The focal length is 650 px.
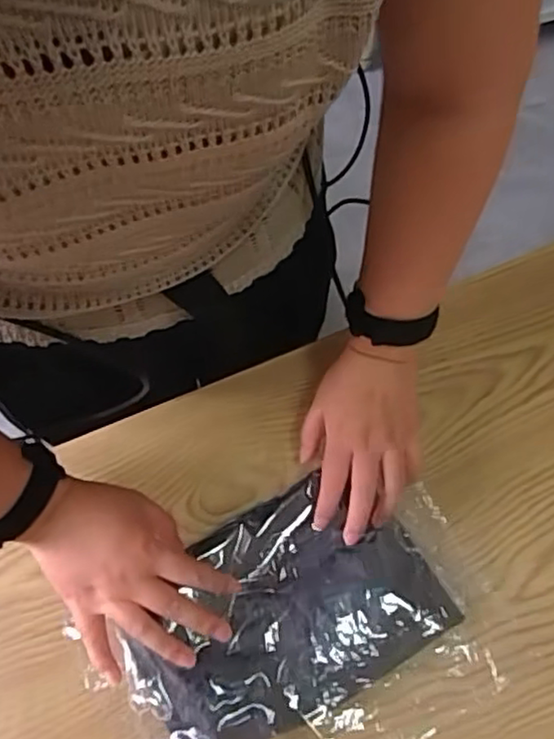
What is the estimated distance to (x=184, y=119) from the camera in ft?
0.810

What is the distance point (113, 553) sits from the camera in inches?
17.42

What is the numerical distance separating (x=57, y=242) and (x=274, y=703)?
348 mm

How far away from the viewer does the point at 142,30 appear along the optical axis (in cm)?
21.1

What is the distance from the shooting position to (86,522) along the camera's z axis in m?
0.444

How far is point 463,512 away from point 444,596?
0.074 meters

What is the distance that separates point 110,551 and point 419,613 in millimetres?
230

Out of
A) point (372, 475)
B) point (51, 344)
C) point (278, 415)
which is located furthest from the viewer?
point (278, 415)

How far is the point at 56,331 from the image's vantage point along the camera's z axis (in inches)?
16.95

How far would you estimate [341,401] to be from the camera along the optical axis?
0.492 meters

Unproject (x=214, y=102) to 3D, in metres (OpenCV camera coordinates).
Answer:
(-0.023, -0.100, 0.245)

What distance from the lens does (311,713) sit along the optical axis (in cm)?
45.3

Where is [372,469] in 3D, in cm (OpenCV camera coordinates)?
(7.2, 7.6, 48.6)

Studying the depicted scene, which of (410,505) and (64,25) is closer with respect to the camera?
(64,25)

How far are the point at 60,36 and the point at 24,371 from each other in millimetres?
318

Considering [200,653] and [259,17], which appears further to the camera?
[200,653]

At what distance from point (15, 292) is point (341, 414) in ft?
0.795

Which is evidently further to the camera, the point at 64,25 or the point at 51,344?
the point at 51,344

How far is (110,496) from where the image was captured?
1.521 ft

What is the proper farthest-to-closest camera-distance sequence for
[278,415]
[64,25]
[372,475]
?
1. [278,415]
2. [372,475]
3. [64,25]

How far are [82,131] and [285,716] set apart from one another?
0.401m

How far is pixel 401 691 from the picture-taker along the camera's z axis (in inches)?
18.44

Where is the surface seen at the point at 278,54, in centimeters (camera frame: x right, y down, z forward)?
(0.1, -11.3, 23.4)
